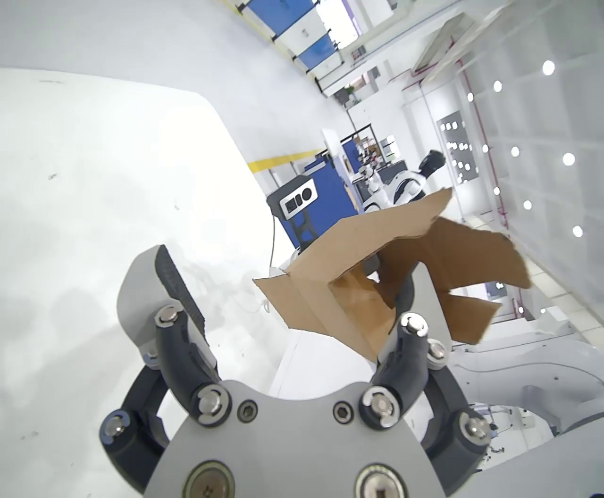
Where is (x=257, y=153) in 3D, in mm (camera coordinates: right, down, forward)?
(-363, -1011, 2220)

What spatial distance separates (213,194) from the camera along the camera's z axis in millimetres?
467

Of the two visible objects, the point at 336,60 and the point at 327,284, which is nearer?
the point at 327,284

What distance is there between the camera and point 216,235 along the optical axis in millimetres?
439

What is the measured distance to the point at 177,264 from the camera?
1.144 feet

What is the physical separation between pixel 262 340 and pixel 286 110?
386.7 centimetres

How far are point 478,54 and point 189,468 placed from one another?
7947 millimetres

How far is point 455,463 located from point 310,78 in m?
7.112

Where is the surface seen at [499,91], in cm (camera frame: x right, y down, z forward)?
(463.0, -368.7, 462.9)

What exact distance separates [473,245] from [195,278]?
0.362m

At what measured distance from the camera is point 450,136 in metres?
5.794

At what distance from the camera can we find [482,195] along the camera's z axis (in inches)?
234.16

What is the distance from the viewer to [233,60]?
244.0 cm

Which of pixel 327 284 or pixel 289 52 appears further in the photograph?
pixel 289 52

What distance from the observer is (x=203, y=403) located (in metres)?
0.061

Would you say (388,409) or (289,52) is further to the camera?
(289,52)

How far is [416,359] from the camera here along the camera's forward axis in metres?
0.072
